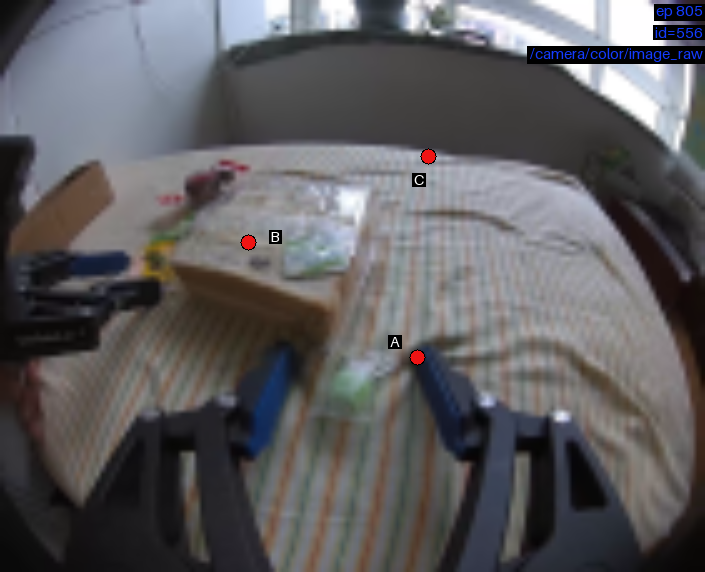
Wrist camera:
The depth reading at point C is 27.3 cm.
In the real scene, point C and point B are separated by 23.2 cm, point to point.
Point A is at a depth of 11.6 cm.
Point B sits 12.4 cm from the camera.
